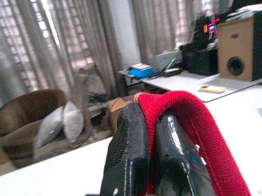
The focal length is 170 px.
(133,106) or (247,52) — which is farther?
(247,52)

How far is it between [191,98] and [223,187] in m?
0.05

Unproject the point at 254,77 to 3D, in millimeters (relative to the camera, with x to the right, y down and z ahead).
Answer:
(639, -112, 856)

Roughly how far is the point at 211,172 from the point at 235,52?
1.01 m

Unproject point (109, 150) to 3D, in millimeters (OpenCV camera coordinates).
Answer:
(-9, 20, 66)

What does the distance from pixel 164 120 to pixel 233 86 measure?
94.7cm

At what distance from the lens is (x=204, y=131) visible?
0.271 ft

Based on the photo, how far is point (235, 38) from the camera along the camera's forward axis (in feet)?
2.87

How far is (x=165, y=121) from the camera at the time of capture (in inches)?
2.76

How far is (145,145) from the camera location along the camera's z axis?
60 millimetres

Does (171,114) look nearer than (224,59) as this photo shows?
Yes

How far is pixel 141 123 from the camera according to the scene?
69 mm

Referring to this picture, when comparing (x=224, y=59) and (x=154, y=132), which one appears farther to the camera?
(x=224, y=59)

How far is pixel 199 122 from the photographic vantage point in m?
0.08

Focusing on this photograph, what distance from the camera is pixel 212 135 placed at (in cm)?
8.2

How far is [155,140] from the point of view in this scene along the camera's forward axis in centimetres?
6.8

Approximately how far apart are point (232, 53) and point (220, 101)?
0.35 m
